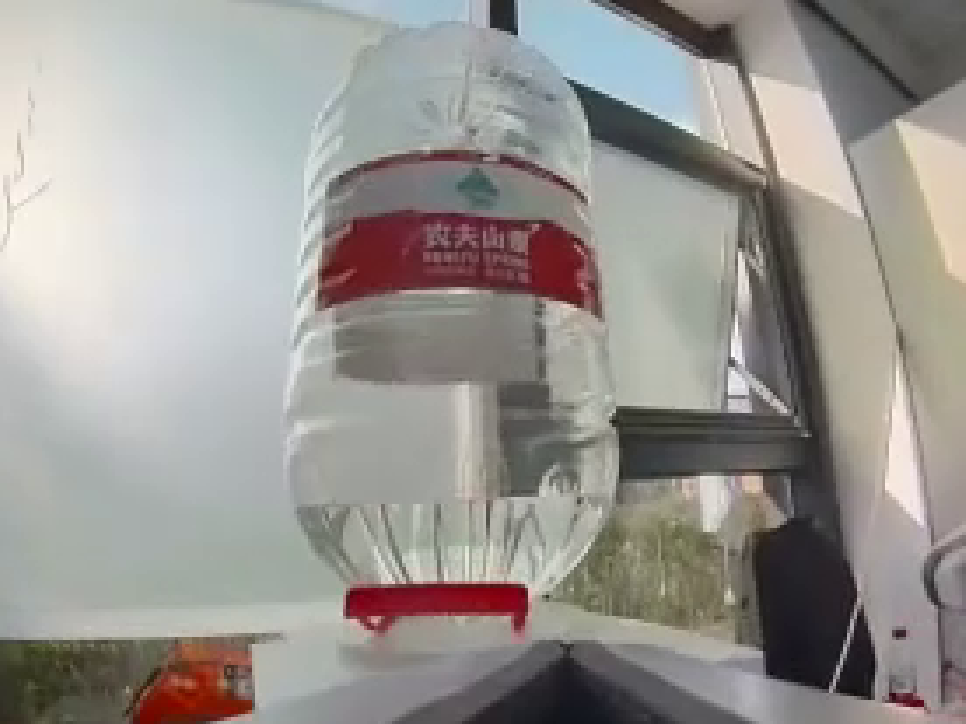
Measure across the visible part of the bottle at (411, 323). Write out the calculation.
Physical size ≈ 19.8 cm
Opposite edges: (295, 323), (603, 323)
Apparent size = 603 − 295 = 308 px
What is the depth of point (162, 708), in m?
0.479
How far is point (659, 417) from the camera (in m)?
1.047
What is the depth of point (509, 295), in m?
0.308
